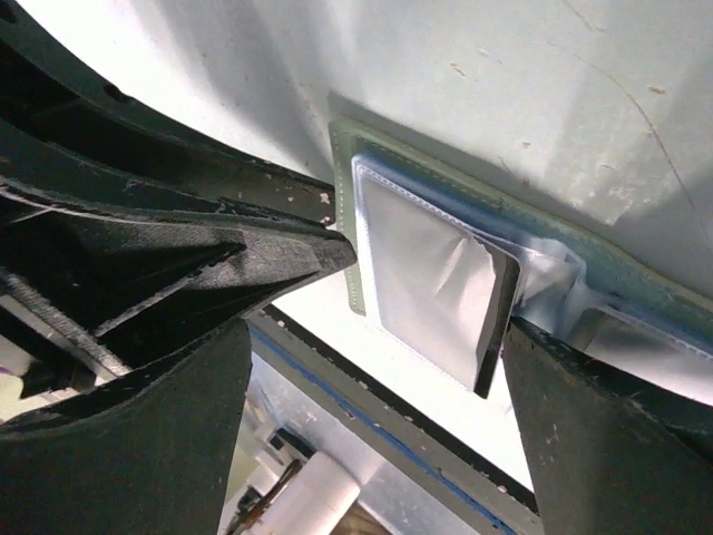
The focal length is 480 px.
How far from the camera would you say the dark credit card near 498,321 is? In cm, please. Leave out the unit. 14.2
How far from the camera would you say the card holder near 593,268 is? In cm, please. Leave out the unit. 11.1
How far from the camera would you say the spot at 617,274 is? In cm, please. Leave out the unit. 10.8
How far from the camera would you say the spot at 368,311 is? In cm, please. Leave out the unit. 20.7
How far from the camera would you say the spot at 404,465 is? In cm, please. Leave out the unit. 36.6
